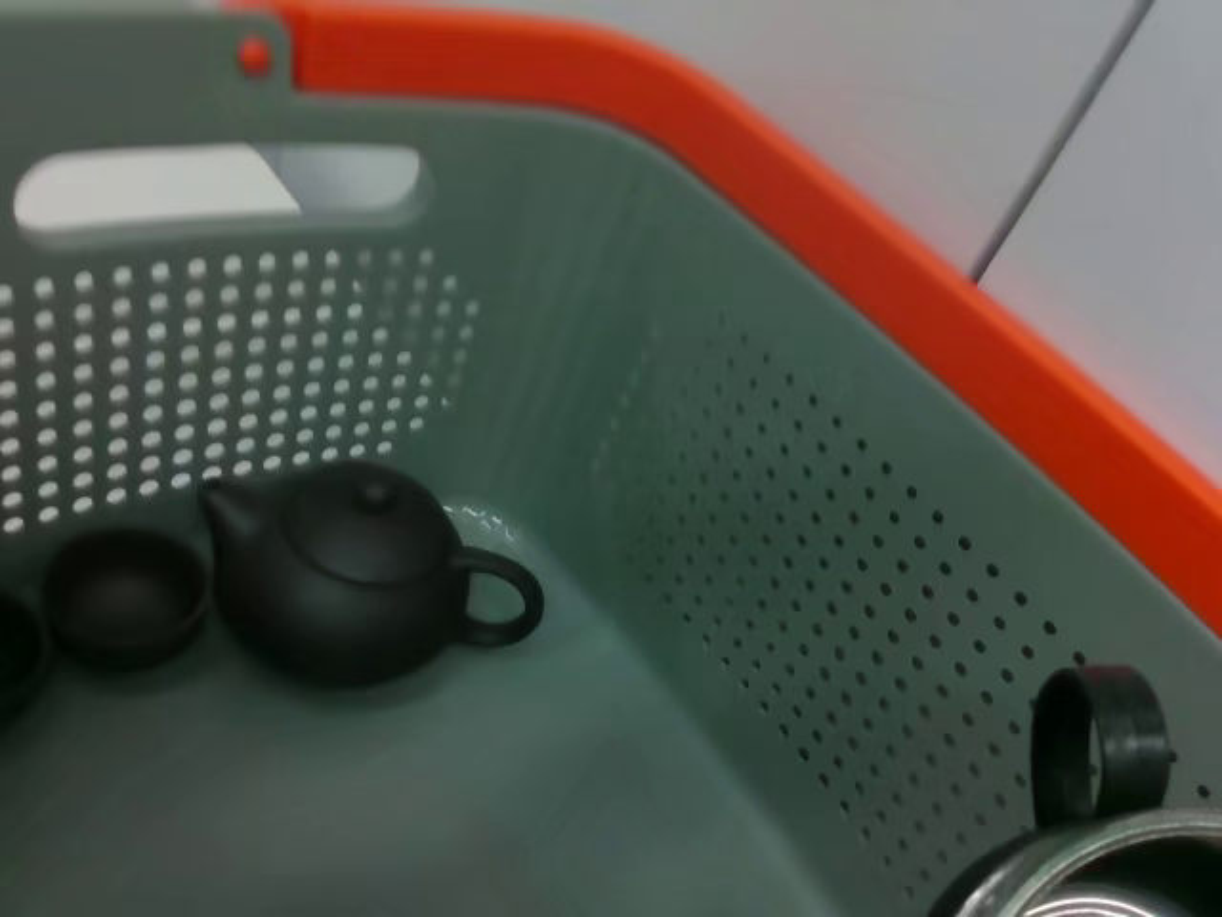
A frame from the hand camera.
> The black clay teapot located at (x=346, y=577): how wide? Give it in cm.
Around 8.8 centimeters across.
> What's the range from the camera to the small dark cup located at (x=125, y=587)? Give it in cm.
The camera is 35.6 centimeters from the small dark cup located at (x=125, y=587).
